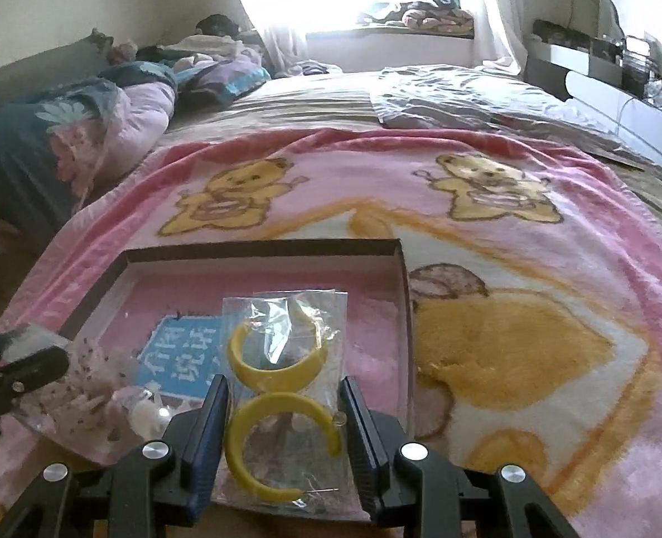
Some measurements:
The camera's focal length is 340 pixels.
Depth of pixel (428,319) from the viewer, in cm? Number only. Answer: 27.1
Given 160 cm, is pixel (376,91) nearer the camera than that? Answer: yes
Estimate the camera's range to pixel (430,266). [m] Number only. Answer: 0.322
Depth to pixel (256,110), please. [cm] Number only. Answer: 97.9
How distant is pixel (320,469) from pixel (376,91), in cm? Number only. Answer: 109.8
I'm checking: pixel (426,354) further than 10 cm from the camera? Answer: yes
